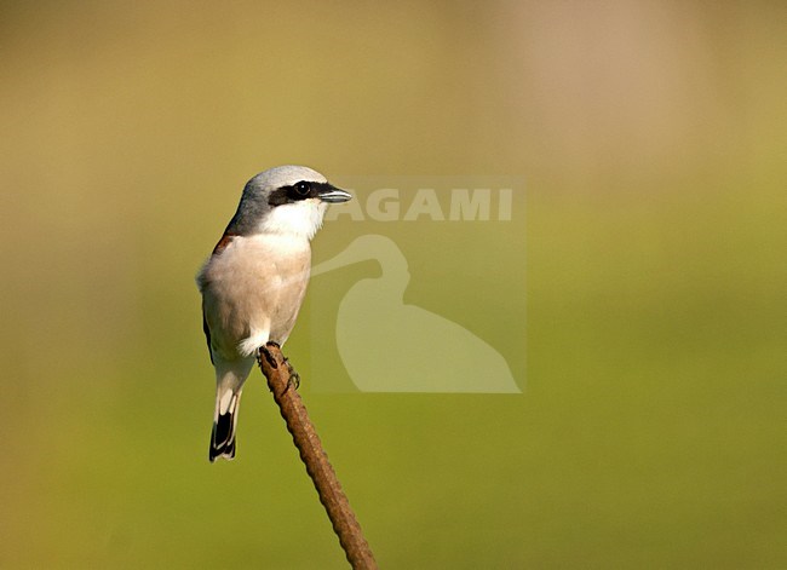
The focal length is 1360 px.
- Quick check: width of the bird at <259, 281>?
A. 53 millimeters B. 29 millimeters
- A
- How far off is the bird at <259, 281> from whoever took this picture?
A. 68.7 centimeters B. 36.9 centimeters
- A
